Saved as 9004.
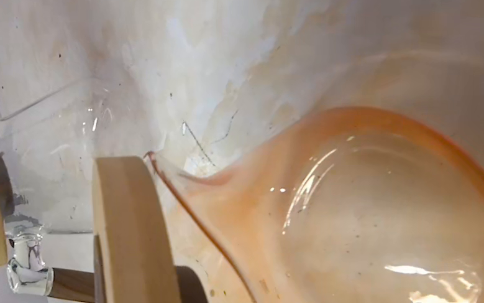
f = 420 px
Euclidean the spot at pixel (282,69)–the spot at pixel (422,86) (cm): 5.8
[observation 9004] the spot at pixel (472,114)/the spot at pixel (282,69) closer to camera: spot at pixel (472,114)
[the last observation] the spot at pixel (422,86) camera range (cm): 15.1
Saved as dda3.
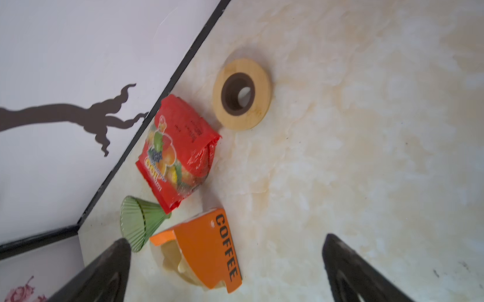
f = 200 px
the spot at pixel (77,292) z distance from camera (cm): 6.3
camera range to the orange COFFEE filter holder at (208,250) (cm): 27.8
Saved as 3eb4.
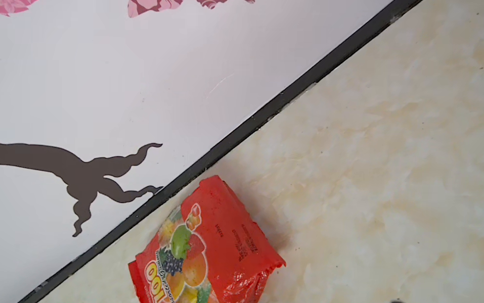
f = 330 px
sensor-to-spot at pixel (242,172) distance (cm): 44.2
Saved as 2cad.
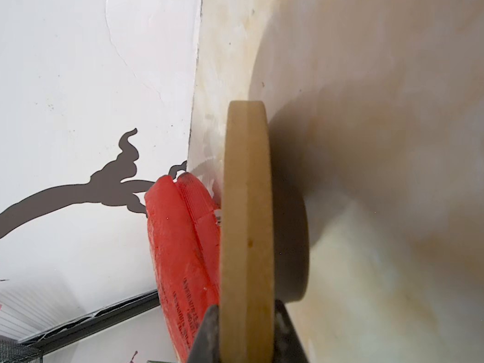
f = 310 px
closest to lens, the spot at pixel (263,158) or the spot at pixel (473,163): spot at pixel (473,163)
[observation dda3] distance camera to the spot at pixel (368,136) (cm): 22.9
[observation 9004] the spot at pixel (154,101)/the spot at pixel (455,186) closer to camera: spot at pixel (455,186)
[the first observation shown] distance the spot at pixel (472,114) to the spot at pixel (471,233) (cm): 3.3
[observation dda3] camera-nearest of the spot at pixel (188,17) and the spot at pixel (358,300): spot at pixel (358,300)
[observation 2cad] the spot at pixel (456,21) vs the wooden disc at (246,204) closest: spot at pixel (456,21)
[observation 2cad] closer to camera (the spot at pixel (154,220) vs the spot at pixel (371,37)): spot at pixel (371,37)
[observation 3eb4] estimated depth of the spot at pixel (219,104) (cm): 46.7
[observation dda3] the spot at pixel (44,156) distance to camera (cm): 43.1
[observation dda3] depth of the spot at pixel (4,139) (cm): 34.7
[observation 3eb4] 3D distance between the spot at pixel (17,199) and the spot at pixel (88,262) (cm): 18.3
